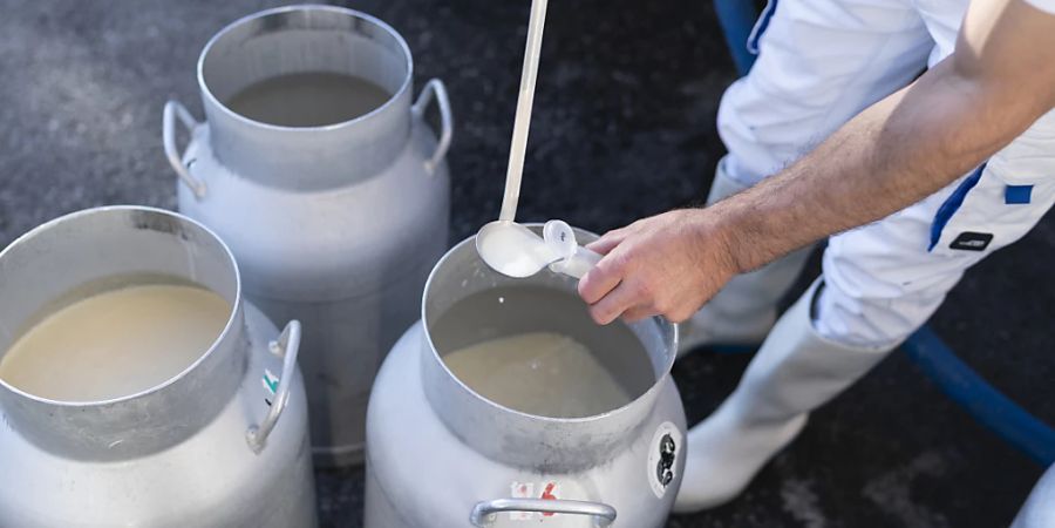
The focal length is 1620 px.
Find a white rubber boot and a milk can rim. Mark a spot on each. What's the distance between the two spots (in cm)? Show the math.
White rubber boot: pixel (768, 407), depth ≈ 168.6 cm
Milk can rim: pixel (517, 412), depth ≈ 122.8 cm
Offset in the image plane ≈ 26.1 cm
Depth offset = 168.6 - 122.8 = 45.8 cm
Straight-line distance = √(offset in the image plane² + depth offset²) = √(26.1² + 45.8²) = 52.7 cm
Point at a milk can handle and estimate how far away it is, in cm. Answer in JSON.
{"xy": [285, 385], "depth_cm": 130.0}
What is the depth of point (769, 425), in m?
1.724
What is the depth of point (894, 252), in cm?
143.1
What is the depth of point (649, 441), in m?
1.336
